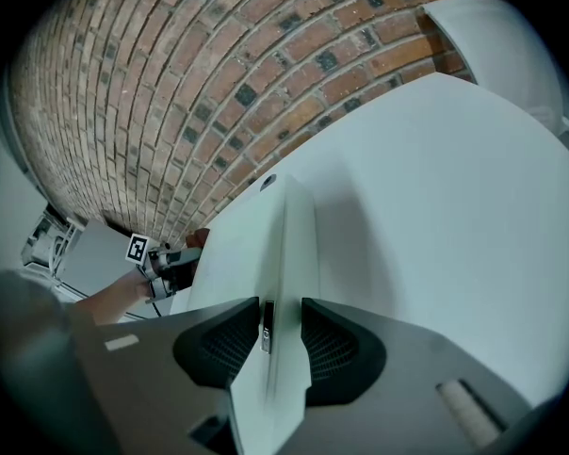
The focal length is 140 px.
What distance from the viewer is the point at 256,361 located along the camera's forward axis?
86 millimetres

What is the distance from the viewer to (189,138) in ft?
1.056

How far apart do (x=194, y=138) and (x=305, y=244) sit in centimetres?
42.3

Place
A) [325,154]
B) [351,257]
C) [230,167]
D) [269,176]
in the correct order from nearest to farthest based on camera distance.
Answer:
[351,257] → [325,154] → [269,176] → [230,167]

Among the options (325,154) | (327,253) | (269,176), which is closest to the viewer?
(327,253)

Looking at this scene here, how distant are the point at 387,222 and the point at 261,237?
126 millimetres

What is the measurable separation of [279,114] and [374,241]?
33.5cm

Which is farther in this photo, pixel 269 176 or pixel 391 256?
pixel 269 176

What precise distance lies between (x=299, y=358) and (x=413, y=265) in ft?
0.400

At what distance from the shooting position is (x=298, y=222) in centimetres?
13.7

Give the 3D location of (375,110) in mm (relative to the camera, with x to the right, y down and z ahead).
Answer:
(169, -218, 196)

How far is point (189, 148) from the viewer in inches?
13.62

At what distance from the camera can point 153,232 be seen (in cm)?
77.7

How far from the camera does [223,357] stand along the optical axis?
0.056 m

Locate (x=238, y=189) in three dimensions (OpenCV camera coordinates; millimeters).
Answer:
(-162, -134, 485)

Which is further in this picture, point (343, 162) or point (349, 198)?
point (343, 162)

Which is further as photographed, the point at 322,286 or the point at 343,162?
the point at 343,162

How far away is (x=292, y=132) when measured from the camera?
320 mm

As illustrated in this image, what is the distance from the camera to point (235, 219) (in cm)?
18.3

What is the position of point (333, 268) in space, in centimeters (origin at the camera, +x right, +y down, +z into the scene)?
(5.2, 4.4, 14.3)

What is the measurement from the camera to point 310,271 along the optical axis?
126mm

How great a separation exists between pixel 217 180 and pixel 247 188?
0.113 meters

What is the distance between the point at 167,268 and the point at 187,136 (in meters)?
0.353
